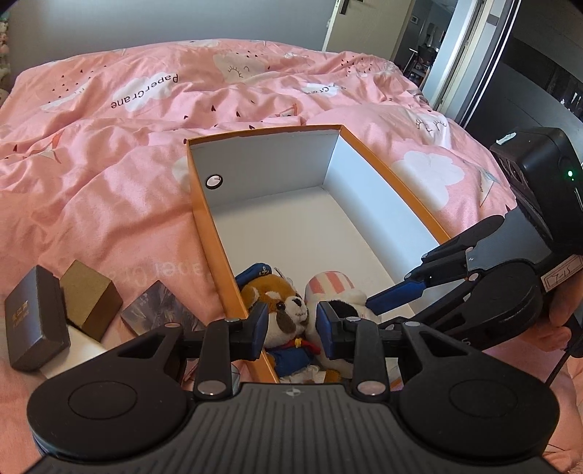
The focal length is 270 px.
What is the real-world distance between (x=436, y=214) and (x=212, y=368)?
1.064 feet

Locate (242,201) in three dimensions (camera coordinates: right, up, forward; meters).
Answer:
(-0.071, 0.062, 0.368)

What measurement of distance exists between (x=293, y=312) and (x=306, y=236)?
15.8cm

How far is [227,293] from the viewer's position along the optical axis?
0.210m

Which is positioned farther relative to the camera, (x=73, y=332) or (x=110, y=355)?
(x=73, y=332)

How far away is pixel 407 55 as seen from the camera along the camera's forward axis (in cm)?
207.1

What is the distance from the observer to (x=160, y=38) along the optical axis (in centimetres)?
91.7

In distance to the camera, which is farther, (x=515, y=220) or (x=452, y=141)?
(x=452, y=141)

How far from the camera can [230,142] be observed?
28.4 cm

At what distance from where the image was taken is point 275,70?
0.704 metres

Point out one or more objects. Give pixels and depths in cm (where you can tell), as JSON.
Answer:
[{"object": "doorway", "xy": [430, 44], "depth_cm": 214.4}, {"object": "flat patterned box", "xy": [160, 308], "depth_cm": 22.2}, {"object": "orange shoebox", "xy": [204, 226]}, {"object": "white plush", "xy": [333, 284], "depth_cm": 25.5}, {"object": "gold-brown box", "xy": [91, 303], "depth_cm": 18.8}, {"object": "dark case", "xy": [33, 321]}]

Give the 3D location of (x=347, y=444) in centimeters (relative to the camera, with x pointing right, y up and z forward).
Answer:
(1.1, -3.9, 4.2)

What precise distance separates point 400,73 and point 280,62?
1.732 ft

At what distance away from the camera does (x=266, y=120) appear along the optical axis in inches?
19.22

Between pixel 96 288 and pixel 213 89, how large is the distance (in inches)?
19.61

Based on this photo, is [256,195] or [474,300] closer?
[474,300]

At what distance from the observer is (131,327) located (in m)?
0.202

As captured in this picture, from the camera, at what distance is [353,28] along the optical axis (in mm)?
1188
